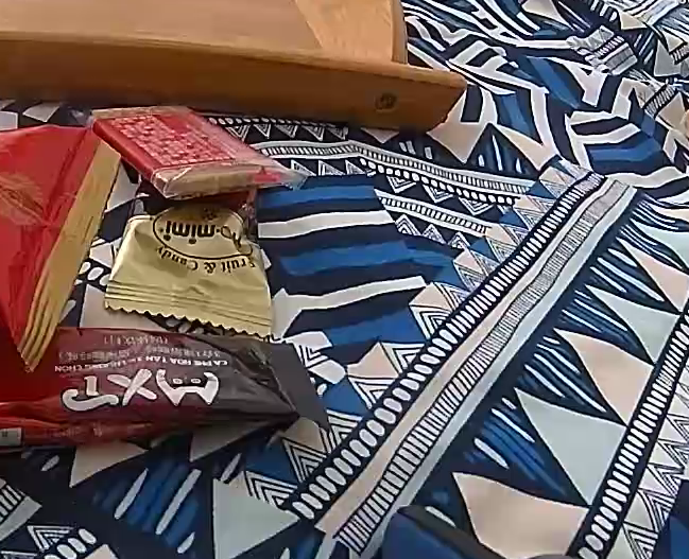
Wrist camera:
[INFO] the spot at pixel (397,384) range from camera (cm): 18.8
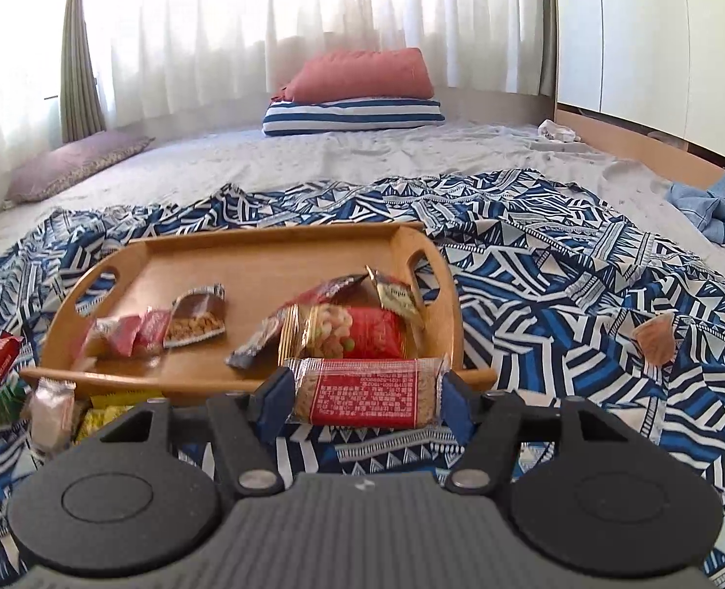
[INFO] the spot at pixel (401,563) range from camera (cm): 3.9
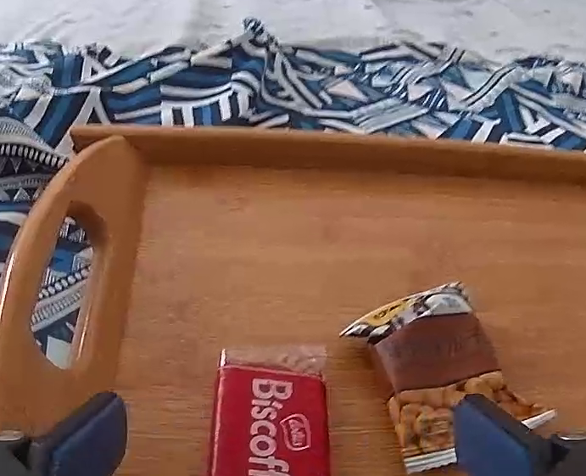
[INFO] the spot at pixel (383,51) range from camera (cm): 49.8
